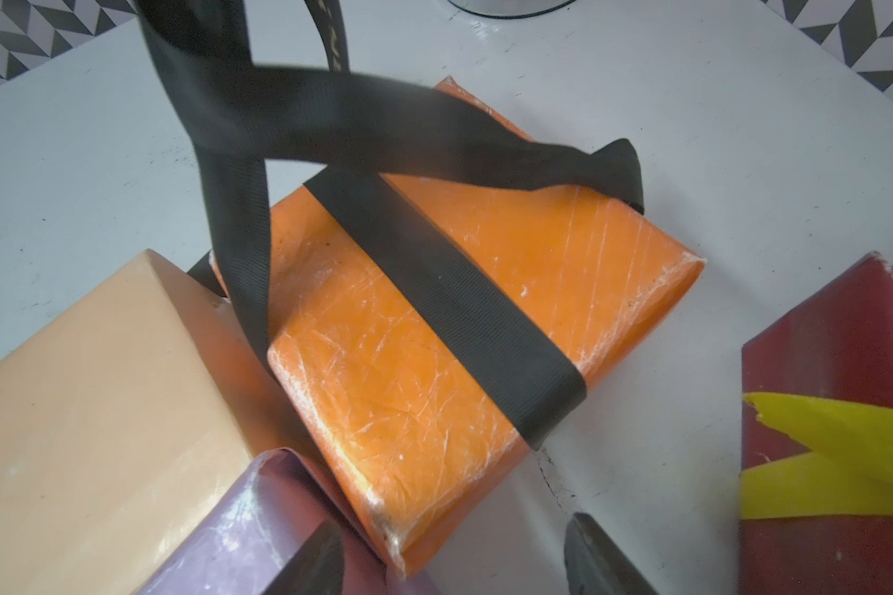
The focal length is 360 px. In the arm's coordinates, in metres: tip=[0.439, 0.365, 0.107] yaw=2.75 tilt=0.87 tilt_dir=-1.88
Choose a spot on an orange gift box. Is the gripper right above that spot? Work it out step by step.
Orange gift box: pixel (417, 441)
Where the gripper would land: (426, 529)
Offset right in the picture ≈ -0.003 m
Offset up in the picture ≈ 0.023 m
Picture right, in the arm's axes = (cos(yaw), sin(yaw)) = (cos(2.75), sin(2.75)) = (-0.924, 0.382)
Picture up, in the arm's axes = (-sin(yaw), cos(yaw)) = (-0.382, -0.924)
Move = offset right × picture right + offset up × picture up = -0.003 × (-0.924, 0.382) + 0.023 × (-0.382, -0.924) = (-0.006, -0.022) m
Target = tip + move = (0.439, 0.365) + (-0.006, -0.022) = (0.433, 0.343) m
Length of the move = √((-0.006)² + (-0.022)²) = 0.023 m
Lined up (within 0.02 m)? 0.023 ≥ 0.02, so no
